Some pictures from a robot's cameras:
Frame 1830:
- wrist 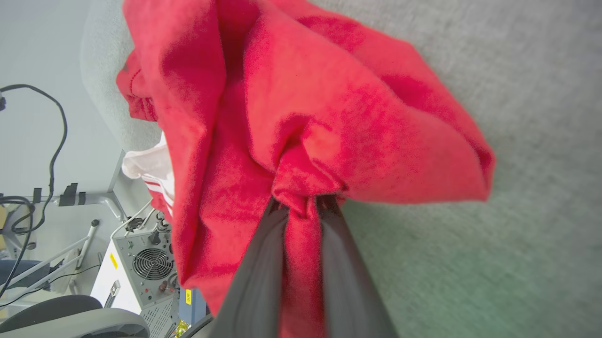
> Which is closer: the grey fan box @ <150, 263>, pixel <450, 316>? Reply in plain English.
Pixel <450, 316>, it seems.
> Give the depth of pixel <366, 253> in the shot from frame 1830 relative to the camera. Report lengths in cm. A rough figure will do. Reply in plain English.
Around 10 centimetres.
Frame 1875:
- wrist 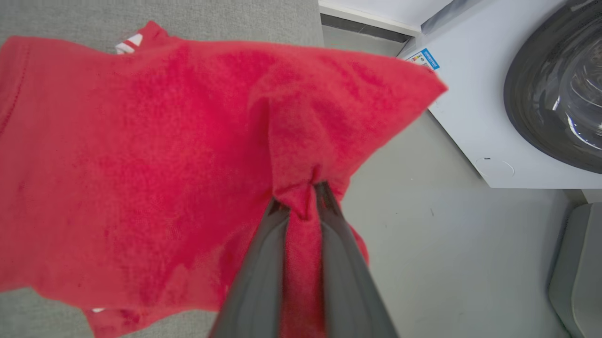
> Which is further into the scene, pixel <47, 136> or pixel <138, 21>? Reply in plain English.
Pixel <138, 21>.
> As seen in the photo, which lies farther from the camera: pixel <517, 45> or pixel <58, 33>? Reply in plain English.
Pixel <517, 45>, by depth.
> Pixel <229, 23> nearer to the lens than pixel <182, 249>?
nope
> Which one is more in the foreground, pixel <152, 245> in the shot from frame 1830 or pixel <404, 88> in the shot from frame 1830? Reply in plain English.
I'd say pixel <404, 88> in the shot from frame 1830.
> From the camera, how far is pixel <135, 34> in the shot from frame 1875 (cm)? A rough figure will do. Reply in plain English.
Its depth is about 15 centimetres.
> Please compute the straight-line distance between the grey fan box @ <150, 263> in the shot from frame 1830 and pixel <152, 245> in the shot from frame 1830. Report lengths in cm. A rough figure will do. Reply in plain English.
About 8 centimetres apart.
